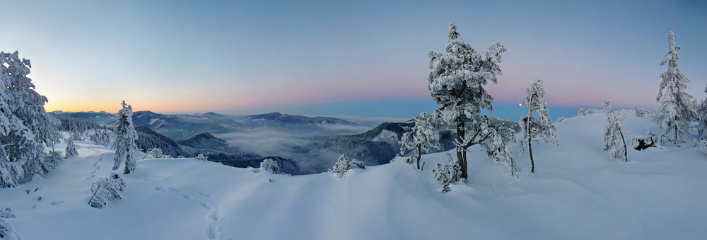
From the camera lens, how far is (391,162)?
21.4 metres

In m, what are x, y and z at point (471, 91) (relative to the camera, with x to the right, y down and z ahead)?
(7.63, -1.83, 14.98)

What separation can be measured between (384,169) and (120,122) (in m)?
22.2

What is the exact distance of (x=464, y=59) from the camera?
46.2 ft

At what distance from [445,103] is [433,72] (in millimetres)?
2205

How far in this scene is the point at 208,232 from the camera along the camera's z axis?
10.8 meters

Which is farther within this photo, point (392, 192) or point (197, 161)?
point (197, 161)

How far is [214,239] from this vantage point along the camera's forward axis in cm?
1038

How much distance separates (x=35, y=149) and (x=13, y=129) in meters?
2.51

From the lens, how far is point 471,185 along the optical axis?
1482 centimetres

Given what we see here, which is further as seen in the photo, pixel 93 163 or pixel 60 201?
pixel 93 163

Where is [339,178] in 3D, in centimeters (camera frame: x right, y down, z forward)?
(-114, 481, 1919)

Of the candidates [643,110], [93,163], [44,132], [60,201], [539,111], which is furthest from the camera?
[643,110]

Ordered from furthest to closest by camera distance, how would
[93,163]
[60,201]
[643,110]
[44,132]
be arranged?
[643,110] → [93,163] → [44,132] → [60,201]

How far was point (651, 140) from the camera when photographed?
1697 cm

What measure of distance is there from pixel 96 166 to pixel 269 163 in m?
18.1

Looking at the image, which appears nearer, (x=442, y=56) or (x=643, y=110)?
(x=442, y=56)

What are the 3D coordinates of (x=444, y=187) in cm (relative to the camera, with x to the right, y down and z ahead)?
(568, 424, 1445)

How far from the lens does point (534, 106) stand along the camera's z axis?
1602 centimetres

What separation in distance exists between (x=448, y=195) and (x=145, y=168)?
80.2ft

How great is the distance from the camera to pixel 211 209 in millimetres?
13164

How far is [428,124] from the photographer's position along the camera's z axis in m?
17.6

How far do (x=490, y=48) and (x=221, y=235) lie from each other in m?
17.9
